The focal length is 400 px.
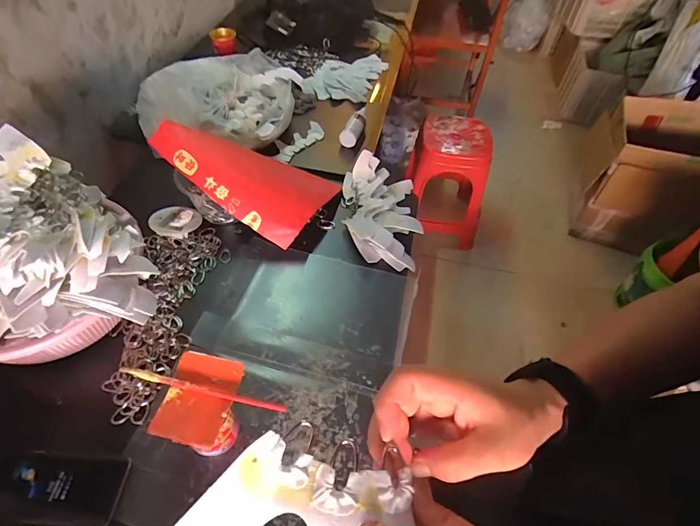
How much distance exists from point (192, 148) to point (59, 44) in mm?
366

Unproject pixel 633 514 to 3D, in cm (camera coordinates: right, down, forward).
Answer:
(18.9, 16.8, 26.8)

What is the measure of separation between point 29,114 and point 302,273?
0.579m

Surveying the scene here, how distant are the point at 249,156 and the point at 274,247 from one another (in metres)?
0.183

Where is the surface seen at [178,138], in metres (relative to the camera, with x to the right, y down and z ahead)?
(-0.293, -0.213, 0.685)

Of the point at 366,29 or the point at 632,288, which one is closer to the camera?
the point at 366,29

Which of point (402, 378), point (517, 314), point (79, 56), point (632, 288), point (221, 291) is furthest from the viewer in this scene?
point (517, 314)

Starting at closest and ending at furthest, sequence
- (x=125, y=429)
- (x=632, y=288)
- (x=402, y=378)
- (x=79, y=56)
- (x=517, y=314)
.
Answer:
1. (x=402, y=378)
2. (x=125, y=429)
3. (x=79, y=56)
4. (x=632, y=288)
5. (x=517, y=314)

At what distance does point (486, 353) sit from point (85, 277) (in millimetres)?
1605

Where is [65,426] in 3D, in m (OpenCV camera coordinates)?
(-0.374, 0.215, 0.528)

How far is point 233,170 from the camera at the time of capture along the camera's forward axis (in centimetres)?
69.2

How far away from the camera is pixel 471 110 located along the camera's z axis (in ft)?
8.783

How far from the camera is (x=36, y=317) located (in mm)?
460

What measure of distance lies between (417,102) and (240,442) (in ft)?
6.809

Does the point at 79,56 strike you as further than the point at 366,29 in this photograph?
No

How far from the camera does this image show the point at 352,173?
817mm

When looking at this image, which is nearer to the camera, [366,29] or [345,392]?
[345,392]

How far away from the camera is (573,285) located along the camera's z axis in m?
1.809

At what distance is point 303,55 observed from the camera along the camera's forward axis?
3.805ft

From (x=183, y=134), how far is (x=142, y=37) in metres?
0.494

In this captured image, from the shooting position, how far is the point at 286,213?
687 mm

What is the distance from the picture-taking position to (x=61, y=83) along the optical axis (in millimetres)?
779

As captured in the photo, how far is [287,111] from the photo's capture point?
2.965 feet
